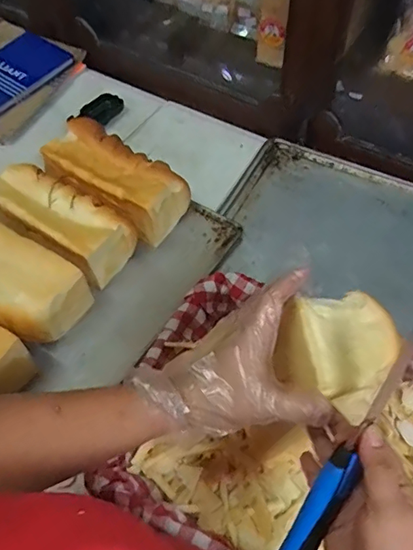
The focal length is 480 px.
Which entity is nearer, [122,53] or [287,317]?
[287,317]

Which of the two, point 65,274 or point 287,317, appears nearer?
point 287,317

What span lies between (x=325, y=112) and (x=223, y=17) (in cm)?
26.5

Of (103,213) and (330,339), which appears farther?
(103,213)

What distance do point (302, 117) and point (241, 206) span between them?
191 millimetres

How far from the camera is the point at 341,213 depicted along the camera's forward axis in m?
0.770

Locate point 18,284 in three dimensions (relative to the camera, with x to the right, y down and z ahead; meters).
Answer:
(-0.229, 0.012, 0.600)

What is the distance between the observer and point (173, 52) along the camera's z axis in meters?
1.015

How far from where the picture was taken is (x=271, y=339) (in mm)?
380

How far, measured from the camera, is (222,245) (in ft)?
2.375

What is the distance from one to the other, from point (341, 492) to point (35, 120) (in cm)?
82.5

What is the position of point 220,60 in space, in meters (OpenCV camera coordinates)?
(0.032, -0.472, 1.065)

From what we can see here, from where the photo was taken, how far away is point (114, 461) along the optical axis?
48.8cm

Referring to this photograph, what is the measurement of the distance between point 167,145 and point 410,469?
61.9 cm

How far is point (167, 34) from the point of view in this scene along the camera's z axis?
998mm

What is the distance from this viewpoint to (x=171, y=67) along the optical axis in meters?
1.024

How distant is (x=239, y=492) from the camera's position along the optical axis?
1.667 feet

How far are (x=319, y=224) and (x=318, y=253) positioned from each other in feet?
0.181

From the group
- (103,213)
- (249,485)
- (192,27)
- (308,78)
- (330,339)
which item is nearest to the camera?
(330,339)

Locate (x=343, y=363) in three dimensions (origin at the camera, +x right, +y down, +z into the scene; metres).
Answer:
(0.110, 0.071, 0.383)

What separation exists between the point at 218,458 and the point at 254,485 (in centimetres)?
5.0

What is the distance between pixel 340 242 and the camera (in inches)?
29.39

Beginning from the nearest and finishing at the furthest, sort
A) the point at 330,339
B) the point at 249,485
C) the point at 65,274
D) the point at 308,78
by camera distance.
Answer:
the point at 330,339 → the point at 249,485 → the point at 65,274 → the point at 308,78
